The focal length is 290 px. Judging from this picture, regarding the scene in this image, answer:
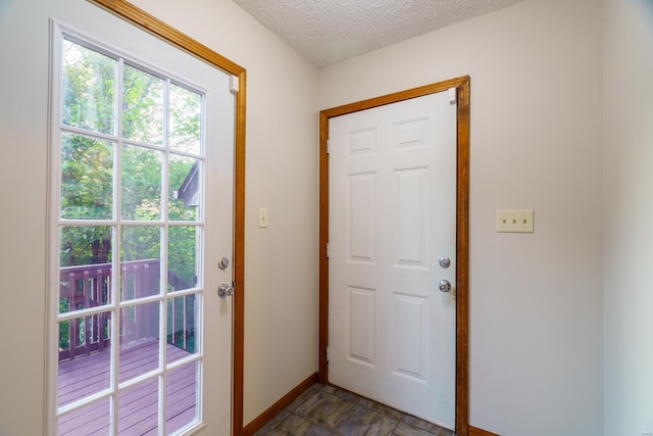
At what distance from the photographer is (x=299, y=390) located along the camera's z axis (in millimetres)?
1970

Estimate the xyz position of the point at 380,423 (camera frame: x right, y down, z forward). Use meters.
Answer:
(0.32, 1.21, 1.70)

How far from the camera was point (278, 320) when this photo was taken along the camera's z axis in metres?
1.82

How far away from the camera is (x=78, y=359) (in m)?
1.00

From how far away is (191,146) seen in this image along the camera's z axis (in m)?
1.34

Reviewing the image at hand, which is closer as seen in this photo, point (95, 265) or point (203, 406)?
point (95, 265)

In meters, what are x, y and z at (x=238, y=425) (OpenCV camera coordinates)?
(-0.46, 1.09, 1.52)

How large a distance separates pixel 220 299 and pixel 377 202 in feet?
3.61

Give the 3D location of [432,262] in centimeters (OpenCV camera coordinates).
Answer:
(62, 26, 171)

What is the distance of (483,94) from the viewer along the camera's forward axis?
1577 mm

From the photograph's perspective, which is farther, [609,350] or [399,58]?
[399,58]

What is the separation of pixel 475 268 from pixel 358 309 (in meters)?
0.80

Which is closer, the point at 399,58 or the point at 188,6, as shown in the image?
the point at 188,6

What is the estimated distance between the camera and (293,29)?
1737 mm

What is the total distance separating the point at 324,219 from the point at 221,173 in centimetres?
85

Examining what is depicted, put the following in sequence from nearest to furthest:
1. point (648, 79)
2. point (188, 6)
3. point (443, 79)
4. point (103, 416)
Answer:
point (648, 79)
point (103, 416)
point (188, 6)
point (443, 79)

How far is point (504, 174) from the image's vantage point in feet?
4.98

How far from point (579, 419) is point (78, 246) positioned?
223cm

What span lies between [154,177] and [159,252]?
0.32 meters

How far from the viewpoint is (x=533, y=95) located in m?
1.46

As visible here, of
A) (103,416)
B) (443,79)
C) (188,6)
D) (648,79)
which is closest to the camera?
(648,79)

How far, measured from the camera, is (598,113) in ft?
4.37

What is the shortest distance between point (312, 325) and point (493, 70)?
6.37 feet
